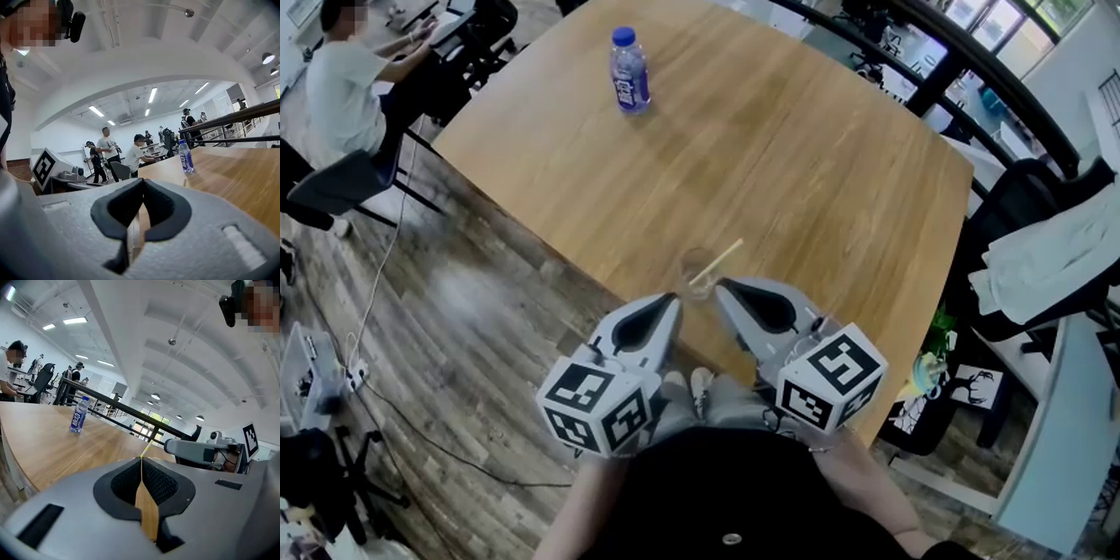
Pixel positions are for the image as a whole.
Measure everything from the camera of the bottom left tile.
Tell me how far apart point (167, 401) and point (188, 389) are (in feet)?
6.661

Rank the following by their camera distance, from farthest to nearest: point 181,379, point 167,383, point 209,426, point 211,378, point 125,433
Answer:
point 209,426, point 167,383, point 181,379, point 211,378, point 125,433

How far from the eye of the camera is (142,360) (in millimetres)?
3666

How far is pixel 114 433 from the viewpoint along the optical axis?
679 millimetres

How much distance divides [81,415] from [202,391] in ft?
17.435

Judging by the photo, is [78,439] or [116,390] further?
[116,390]

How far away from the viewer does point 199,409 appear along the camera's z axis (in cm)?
553.1

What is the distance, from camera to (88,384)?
4728mm

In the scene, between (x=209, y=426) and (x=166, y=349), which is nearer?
(x=166, y=349)

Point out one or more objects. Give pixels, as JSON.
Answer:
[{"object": "straw", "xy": [145, 451]}]

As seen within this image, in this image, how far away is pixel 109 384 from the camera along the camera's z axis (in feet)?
16.144

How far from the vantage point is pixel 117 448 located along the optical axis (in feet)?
1.584

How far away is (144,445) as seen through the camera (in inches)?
28.96

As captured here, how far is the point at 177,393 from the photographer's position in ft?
16.897

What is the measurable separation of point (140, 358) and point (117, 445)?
4.145 m

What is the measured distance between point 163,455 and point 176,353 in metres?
3.743

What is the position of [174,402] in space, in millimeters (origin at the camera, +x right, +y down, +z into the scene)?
(2608, -1357, 5954)

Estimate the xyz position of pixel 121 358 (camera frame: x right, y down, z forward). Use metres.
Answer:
(-0.531, -1.798, 2.023)
